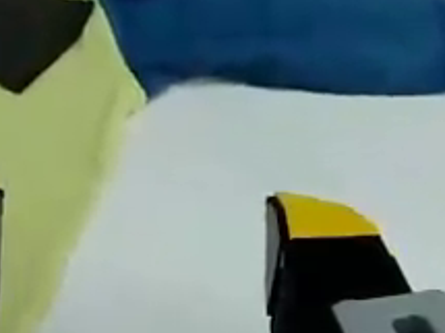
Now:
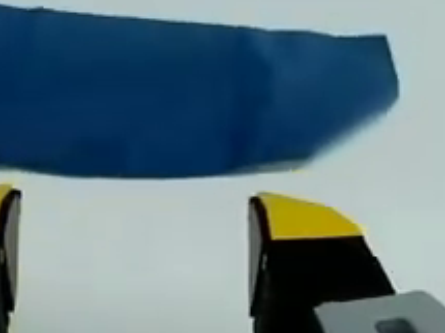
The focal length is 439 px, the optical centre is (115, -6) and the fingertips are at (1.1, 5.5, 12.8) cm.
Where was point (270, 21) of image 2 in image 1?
out of view
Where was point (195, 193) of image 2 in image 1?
[429, 109]
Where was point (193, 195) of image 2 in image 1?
[427, 111]
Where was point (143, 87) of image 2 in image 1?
[375, 31]
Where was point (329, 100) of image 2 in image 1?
out of view
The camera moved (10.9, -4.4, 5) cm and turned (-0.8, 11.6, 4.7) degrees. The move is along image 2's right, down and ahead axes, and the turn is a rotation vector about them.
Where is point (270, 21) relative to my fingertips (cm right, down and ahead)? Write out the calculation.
Match in image 1: out of view, so can't triangulate
Depth by eye ≈ 27.4 cm
Right of the camera ≈ 10.1 cm
Down from the camera ≈ 1.8 cm
From the fingertips = (right, down, depth) - fingertips = (10.1, 1.8, 27.4) - (1.1, 5.5, 12.8) = (9.0, -3.7, 14.6) cm
Is that point where the fingertips would close? no
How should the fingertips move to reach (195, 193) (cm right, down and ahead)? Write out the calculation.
Match in image 1: (429, 109)
Lens distortion: noticeable, but triangulation still works here
Corrected for the turn = (429, 109) rotated by (0.8, -11.6, -4.7) degrees = (316, 70)
Shift in y = 70 - 193 = -123 px
Pixels from centre = 70 - (-6) = 76 px
Depth = (focal length · move down - pixels from centre · move ahead) / shift = (439 · (-4.4) - 76 · 5) / (-123) = (-1931.6 - 380) / (-123) = -2311.6 / (-123) = 18.8 cm
Right of the camera ≈ 3.8 cm
Down from the camera ≈ 9.3 cm
From the fingertips = (right, down, depth) - fingertips = (3.8, 9.3, 18.8) - (1.1, 5.5, 12.8) = (2.7, 3.8, 6.0) cm
Is that point where the fingertips would close? no
